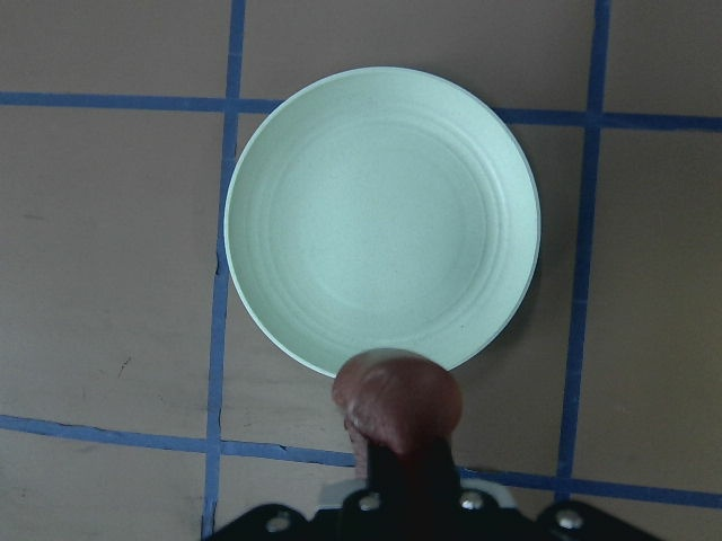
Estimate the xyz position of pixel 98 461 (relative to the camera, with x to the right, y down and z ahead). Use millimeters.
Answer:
(-197, 142, 384)

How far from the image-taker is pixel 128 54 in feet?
1.215

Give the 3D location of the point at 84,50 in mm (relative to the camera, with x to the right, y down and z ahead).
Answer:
(-203, -158, 374)

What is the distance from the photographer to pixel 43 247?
0.383m

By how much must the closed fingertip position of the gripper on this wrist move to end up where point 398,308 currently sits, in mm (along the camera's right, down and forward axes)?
(10, -32, 191)

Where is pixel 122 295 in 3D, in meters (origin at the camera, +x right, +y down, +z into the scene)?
(-0.176, 0.019, 0.377)

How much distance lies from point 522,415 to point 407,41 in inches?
10.29

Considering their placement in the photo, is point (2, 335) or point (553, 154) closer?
point (553, 154)

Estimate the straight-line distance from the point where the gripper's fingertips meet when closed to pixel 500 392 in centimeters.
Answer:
20.6

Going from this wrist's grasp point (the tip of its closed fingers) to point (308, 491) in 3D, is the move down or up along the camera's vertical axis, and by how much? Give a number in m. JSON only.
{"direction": "down", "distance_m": 0.098}

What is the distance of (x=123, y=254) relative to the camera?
0.376m

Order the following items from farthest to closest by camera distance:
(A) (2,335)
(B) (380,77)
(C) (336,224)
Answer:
(A) (2,335)
(C) (336,224)
(B) (380,77)

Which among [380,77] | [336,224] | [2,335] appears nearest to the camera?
[380,77]

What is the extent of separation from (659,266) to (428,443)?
0.261 m

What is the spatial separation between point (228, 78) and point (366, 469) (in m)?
0.308

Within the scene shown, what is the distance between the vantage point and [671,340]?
0.336 m

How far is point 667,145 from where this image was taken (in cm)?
33.2

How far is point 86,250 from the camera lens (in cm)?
37.9

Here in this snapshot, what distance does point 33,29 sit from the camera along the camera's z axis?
378 mm

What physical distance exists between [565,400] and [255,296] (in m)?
0.216

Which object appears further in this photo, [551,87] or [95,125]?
[95,125]

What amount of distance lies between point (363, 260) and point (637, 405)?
20.3 cm

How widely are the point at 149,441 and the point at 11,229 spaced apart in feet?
0.615

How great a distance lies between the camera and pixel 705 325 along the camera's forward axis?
333mm

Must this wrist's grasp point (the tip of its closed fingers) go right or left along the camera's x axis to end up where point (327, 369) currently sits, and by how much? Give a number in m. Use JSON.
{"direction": "left", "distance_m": 0.037}

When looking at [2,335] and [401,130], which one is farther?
[2,335]

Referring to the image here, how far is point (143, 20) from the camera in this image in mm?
368
